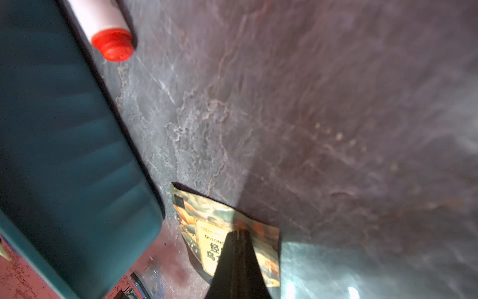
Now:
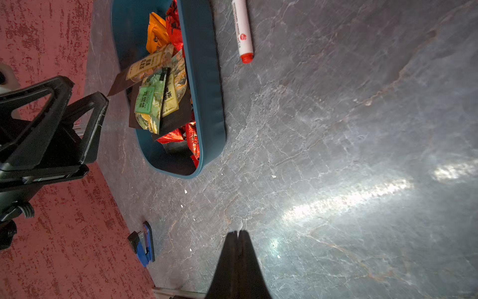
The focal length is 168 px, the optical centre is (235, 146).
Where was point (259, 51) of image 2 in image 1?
[140, 19]
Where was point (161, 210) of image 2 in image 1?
[140, 268]
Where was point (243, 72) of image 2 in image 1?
[136, 82]
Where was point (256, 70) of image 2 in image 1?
[154, 71]
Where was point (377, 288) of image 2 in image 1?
out of view
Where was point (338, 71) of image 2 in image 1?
[417, 9]
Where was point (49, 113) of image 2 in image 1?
moved
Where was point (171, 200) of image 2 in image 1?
[143, 261]
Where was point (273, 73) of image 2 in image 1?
[187, 73]
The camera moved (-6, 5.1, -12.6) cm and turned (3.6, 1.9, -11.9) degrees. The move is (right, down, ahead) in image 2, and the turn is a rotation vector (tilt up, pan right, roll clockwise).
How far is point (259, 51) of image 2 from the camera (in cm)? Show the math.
Match in image 1: (140, 19)
Lens distortion: small, but non-square pixels can throw off triangulation
Depth by eye ≈ 19.9 cm
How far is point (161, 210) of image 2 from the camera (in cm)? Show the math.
Match in image 1: (140, 268)
Lens distortion: small, but non-square pixels can throw off triangulation
Depth by eye ≈ 46.1 cm
